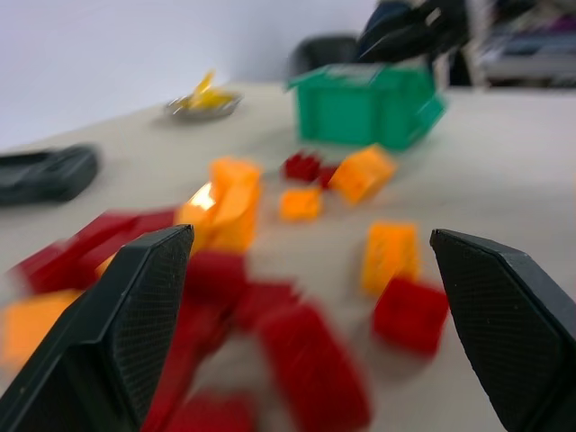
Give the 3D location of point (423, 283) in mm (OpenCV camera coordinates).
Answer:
(71, 35, 186)

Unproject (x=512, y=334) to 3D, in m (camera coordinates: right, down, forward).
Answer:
(0.043, 0.023, 0.068)

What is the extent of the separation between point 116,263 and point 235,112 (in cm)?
61.9

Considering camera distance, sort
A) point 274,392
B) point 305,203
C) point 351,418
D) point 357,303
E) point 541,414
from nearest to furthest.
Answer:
point 541,414 → point 351,418 → point 274,392 → point 357,303 → point 305,203

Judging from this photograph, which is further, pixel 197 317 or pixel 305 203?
pixel 305 203

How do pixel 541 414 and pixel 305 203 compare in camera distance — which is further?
pixel 305 203

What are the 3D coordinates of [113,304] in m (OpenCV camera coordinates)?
(-0.030, 0.015, 0.062)

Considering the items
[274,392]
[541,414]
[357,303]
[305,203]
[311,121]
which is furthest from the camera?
[311,121]

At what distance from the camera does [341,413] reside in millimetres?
132

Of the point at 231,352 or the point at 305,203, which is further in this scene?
the point at 305,203

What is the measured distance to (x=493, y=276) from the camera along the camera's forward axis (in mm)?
74

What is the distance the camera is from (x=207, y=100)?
24.44 inches

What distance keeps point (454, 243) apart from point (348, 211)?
217mm

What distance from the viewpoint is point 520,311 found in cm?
6.6

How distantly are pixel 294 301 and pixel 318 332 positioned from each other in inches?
1.47

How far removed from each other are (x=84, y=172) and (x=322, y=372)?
355 millimetres

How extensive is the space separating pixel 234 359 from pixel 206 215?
0.334 feet

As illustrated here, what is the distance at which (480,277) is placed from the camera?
0.079 m

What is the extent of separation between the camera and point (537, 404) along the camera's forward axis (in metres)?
0.062

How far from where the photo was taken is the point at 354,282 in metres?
0.226

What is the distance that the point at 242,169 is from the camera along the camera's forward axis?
305 mm

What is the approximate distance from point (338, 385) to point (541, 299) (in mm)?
92

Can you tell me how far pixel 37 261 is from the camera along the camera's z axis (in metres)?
0.212
